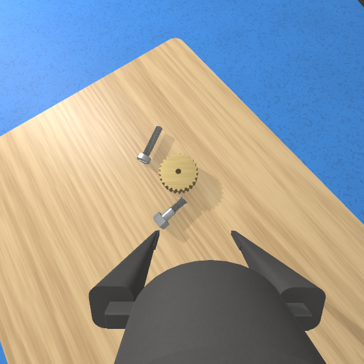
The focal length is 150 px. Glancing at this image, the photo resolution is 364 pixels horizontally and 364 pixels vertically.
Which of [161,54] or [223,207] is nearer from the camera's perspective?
[223,207]

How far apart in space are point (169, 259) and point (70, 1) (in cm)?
52.6

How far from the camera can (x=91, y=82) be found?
0.265 metres

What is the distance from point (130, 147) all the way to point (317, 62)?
340 mm

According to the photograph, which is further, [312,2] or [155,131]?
[312,2]

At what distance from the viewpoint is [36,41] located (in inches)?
11.54

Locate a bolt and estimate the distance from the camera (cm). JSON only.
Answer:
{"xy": [168, 213], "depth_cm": 19.3}

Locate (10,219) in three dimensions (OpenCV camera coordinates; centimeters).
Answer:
(-23.7, 5.2, 21.4)

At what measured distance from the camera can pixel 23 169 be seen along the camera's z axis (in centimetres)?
23.1

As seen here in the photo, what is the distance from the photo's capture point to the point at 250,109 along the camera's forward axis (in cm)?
24.1

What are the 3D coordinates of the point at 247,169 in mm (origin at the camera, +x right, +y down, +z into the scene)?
(92, -17, 219)

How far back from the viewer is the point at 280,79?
254mm

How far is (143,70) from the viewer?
10.50 inches

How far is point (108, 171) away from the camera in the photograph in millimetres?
225

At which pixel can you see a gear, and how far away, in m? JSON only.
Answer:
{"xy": [181, 179], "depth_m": 0.196}

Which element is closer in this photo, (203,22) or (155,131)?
(155,131)

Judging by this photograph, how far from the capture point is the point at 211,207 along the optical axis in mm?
208

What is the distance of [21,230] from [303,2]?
2.001 feet

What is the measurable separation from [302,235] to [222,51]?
1.044 feet
